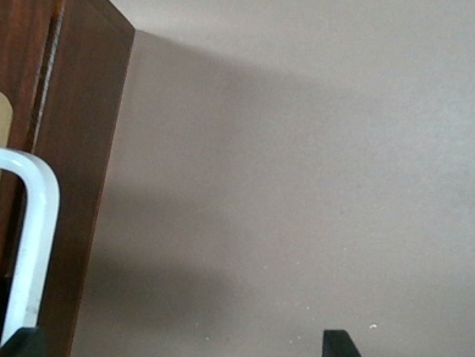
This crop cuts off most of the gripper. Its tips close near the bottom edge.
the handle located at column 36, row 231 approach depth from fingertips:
13 mm.
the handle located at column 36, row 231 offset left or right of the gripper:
Left: 55 mm.
